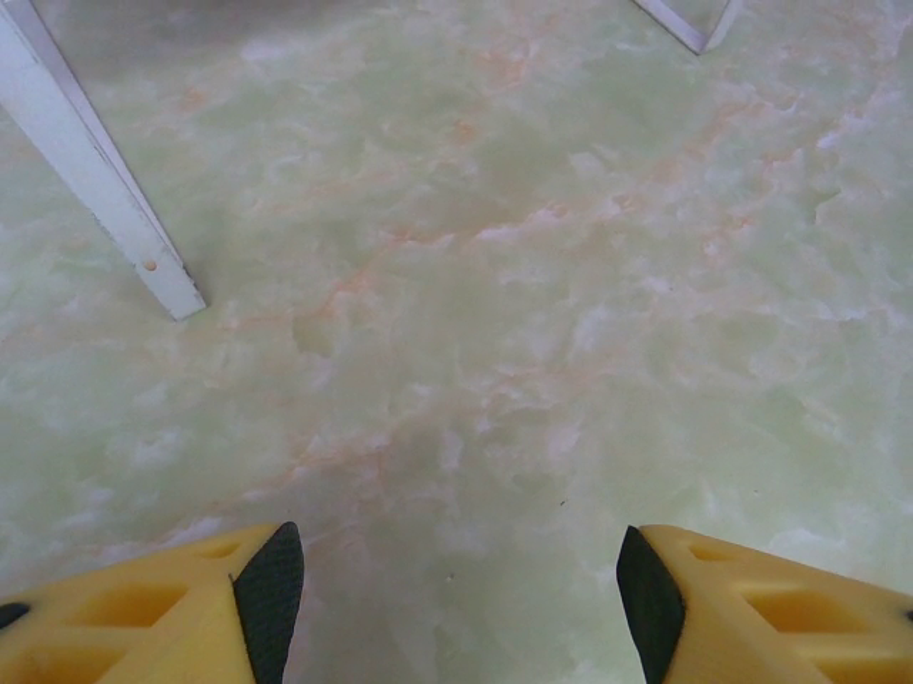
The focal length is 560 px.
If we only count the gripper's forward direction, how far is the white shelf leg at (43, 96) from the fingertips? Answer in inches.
2.3 in
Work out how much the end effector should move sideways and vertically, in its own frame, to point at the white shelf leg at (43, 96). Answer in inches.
3.5 in to the left, 2.4 in up
